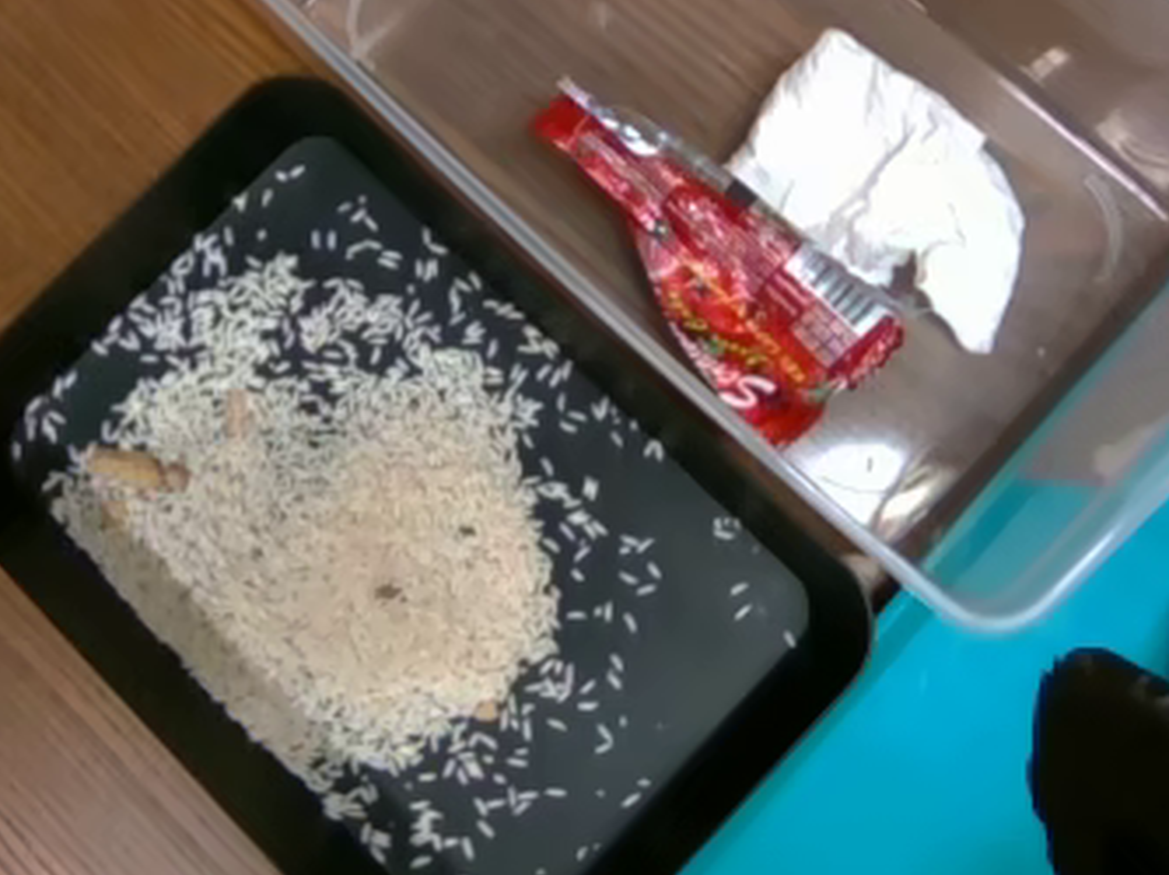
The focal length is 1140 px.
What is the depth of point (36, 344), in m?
0.398
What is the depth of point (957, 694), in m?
0.378
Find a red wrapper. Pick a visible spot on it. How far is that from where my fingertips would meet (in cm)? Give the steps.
Where the fingertips would meet: pixel (486, 697), depth ≈ 9.5 cm
Red wrapper: pixel (785, 327), depth ≈ 35.9 cm
Forward = object depth - fingertip depth = 35.9 - 9.5 = 26.4 cm
Right of the fingertips ≈ 9.2 cm
Down from the fingertips ≈ -2.4 cm
Total distance = √(forward² + right² + down²) = √(26.4² + 9.2² + (-2.4)²) = 28.1 cm
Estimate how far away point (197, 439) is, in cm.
40.4
